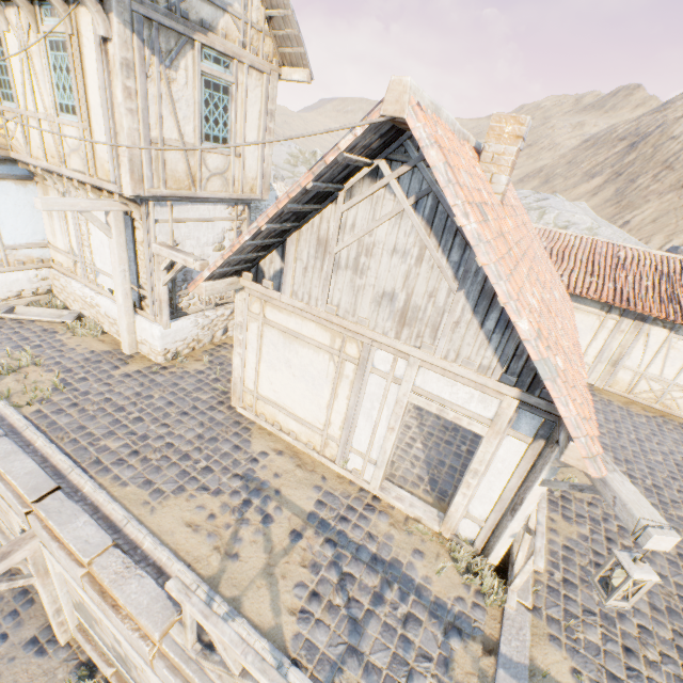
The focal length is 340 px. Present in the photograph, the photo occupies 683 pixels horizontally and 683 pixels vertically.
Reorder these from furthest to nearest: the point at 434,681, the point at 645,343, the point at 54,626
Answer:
the point at 645,343
the point at 54,626
the point at 434,681

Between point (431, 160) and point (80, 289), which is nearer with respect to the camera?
point (431, 160)

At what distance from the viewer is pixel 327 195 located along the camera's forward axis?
473 cm

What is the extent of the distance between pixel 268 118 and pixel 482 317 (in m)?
8.02

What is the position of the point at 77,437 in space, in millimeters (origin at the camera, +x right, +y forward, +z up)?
(-4876, 6305, -1763)

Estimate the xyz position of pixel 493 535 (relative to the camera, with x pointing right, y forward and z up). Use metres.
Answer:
(2.38, 5.34, -3.03)

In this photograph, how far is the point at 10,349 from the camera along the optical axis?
8164 millimetres

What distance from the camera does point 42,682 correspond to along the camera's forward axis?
577 cm

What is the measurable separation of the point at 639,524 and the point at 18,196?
1405cm

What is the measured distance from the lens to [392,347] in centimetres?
509

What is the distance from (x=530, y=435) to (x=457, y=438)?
3.77 meters

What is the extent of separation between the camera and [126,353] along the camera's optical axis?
883cm

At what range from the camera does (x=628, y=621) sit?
5.14 metres

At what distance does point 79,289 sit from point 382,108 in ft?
32.9

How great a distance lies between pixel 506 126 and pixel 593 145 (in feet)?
253

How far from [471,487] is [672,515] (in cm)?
558

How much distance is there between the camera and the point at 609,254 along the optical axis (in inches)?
486

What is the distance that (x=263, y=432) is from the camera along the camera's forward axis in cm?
724

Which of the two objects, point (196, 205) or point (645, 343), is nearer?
point (196, 205)

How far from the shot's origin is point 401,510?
6145mm

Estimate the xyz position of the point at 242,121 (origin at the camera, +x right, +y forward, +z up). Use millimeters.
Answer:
(-2371, 8203, 5294)

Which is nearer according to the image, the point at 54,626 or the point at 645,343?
the point at 54,626

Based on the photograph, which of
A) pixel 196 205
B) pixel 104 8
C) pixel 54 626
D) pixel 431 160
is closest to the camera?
pixel 431 160
